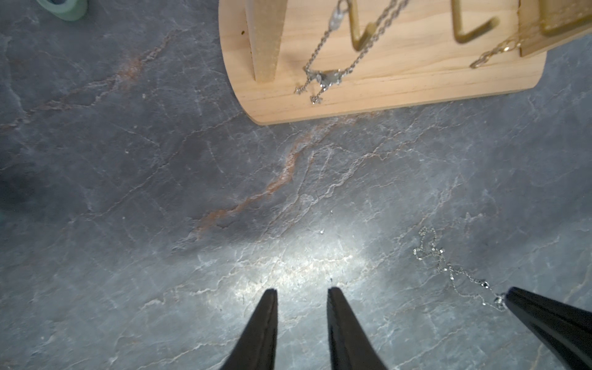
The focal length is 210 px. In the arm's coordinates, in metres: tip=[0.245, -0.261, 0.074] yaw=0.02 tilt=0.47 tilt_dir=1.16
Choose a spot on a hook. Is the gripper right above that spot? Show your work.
Hook: at (463, 37)
Going straight down, the gripper lands at: (282, 251)
Gap right in the picture ~ 0.137 m
Gap up in the picture ~ 0.149 m
Picture right, in the arm's axes = (cos(yaw), sin(yaw)) = (cos(0.02), sin(0.02)) = (1.000, 0.020)
Picture up, in the arm's axes = (-sin(yaw), cos(yaw)) = (-0.020, 1.000)
Move = gap right * picture right + gap up * picture up = 0.137 * (1.000, 0.020) + 0.149 * (-0.020, 1.000) = (0.134, 0.152) m
Goal = tip + move = (0.245, -0.261) + (0.134, 0.152) = (0.379, -0.109) m
Distance to move = sqrt(0.134**2 + 0.152**2) = 0.203 m
Lined up (within 0.02 m)? 0.203 >= 0.02, so no
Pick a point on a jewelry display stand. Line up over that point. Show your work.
Jewelry display stand: at (414, 70)
Going straight down, the gripper lands at: (282, 251)
Gap right in the picture ~ 0.096 m
Gap up in the picture ~ 0.124 m
Picture right, in the arm's axes = (cos(yaw), sin(yaw)) = (cos(0.02), sin(0.02)) = (1.000, 0.020)
Picture up, in the arm's axes = (-sin(yaw), cos(yaw)) = (-0.020, 1.000)
Move = gap right * picture right + gap up * picture up = 0.096 * (1.000, 0.020) + 0.124 * (-0.020, 1.000) = (0.094, 0.126) m
Goal = tip + move = (0.245, -0.261) + (0.094, 0.126) = (0.339, -0.135) m
Distance to move = sqrt(0.094**2 + 0.126**2) = 0.157 m
Lined up already (within 0.02 m)? 0.157 >= 0.02, so no
